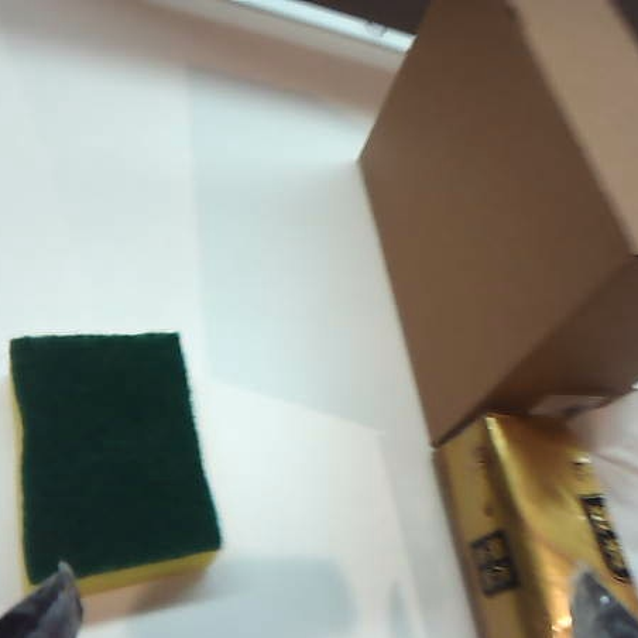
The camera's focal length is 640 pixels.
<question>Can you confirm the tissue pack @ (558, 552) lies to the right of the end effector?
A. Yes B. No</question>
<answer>A</answer>
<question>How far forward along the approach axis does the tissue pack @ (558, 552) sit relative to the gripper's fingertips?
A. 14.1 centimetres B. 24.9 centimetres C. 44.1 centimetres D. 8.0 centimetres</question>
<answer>A</answer>
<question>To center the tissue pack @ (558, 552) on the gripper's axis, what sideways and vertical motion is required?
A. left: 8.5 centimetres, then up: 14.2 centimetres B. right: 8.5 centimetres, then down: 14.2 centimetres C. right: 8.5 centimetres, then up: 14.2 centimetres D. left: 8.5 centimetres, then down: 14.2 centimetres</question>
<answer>B</answer>
